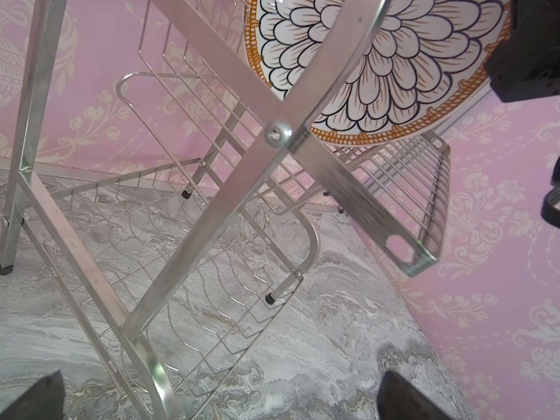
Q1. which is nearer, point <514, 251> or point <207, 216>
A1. point <207, 216>

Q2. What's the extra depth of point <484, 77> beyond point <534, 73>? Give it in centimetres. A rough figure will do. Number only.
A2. 6

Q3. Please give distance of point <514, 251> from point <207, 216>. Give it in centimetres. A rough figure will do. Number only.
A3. 82

